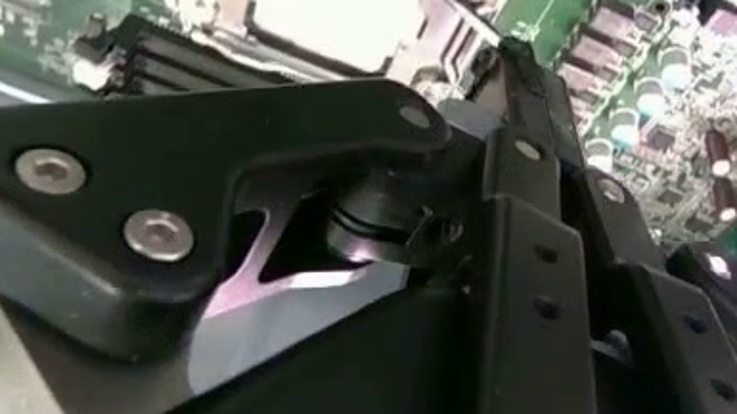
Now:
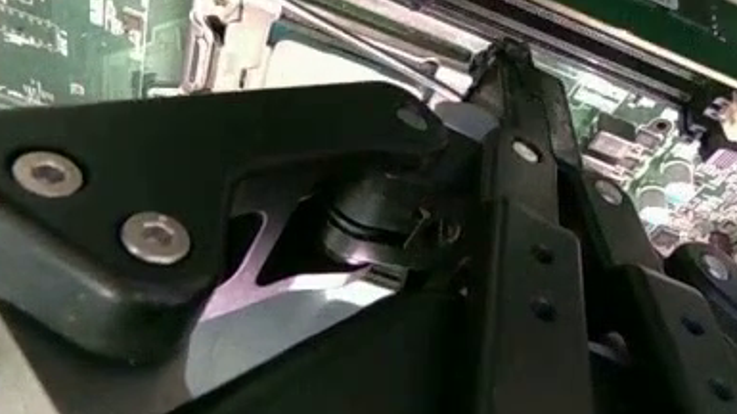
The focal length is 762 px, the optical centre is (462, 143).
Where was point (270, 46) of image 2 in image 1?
out of view
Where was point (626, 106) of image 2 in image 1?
out of view
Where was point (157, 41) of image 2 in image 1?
out of view
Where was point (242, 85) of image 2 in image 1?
out of view
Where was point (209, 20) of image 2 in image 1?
out of view
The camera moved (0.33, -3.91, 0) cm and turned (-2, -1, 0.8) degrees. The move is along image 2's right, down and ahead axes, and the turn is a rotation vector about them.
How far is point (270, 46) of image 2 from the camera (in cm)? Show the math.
Match in image 1: out of view, so can't triangulate
Depth by eye: about 19.1 cm
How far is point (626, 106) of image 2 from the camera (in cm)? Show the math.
Match in image 1: out of view, so can't triangulate
Depth by eye: about 19.5 cm
